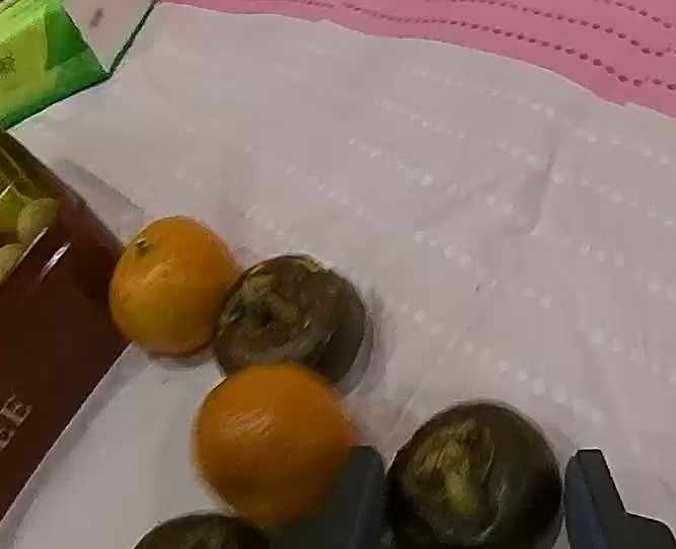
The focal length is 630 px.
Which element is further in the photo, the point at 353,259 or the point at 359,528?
the point at 353,259

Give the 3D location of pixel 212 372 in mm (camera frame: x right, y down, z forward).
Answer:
(-37, 28, 178)

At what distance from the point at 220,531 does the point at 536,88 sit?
16.6 cm

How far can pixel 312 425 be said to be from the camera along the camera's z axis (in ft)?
0.40

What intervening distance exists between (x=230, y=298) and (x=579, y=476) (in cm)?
10.2

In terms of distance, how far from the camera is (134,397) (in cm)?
18.5

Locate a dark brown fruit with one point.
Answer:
(476, 503)

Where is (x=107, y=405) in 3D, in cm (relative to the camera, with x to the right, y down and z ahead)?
(-7.5, 4.0, 18.8)

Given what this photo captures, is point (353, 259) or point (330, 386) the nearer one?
point (330, 386)

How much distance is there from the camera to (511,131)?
7.46 inches

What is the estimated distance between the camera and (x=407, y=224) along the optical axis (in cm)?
18.3

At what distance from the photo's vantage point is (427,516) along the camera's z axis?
110mm

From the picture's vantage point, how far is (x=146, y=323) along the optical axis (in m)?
0.17

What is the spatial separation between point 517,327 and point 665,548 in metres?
0.08

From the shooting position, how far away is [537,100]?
19.4 cm

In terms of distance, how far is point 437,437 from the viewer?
118 mm

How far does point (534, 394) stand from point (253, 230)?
11.0 cm

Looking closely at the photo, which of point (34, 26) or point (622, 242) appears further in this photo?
point (34, 26)
